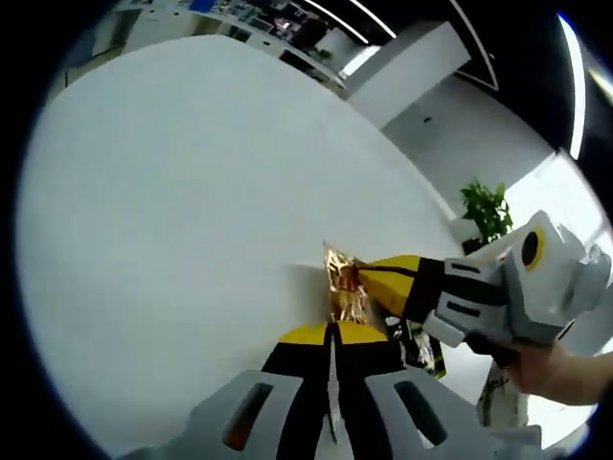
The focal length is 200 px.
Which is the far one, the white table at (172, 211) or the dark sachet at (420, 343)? The dark sachet.
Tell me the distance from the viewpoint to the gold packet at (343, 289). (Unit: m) 0.145 m.
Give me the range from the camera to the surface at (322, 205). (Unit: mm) 208 mm.
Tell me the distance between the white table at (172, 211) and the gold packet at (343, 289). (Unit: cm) 12.9 cm.
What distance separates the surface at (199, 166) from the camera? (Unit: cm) 12.8 cm.
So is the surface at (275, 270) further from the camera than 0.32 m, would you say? No.
